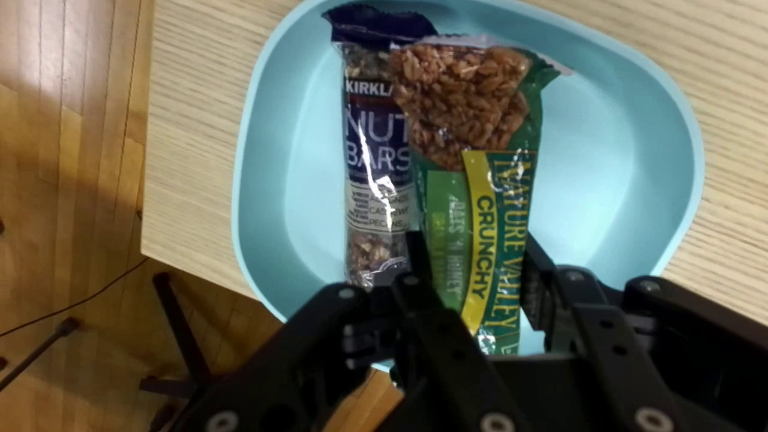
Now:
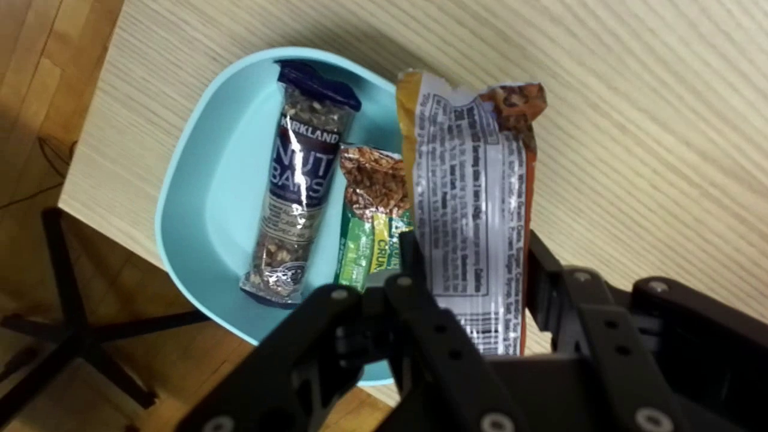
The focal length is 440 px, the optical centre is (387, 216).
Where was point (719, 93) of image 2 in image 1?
out of view
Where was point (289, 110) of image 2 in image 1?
[352, 71]
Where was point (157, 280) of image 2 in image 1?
[262, 321]
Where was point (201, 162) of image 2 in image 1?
[268, 166]
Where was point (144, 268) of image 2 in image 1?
[249, 313]
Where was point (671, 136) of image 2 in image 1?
out of view
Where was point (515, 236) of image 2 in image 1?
moved
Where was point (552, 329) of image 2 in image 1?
on the gripper
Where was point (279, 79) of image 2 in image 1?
[334, 38]
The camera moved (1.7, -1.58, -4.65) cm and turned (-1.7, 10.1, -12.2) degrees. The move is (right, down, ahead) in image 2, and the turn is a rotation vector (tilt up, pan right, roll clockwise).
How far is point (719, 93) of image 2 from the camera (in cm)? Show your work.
Match in image 1: out of view, so can't triangulate
Depth by eye ≈ 20.5 cm
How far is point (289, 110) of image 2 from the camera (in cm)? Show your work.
Match in image 1: (352, 71)
Lens distortion: small
Corrected for the turn = (352, 71) rotated by (1.7, -10.1, 12.2) degrees = (306, 40)
Parallax in y = 40 - 110 = -70 px
Pixels from centre = 40 - 216 = -176 px
Depth = (focal length × move down - pixels from centre × move ahead) / parallax = (440 × (-1.58) - (-176) × (-4.65)) / (-70) = (-695.2 - 818.4) / (-70) = -1513.6 / (-70) = 21.6 cm
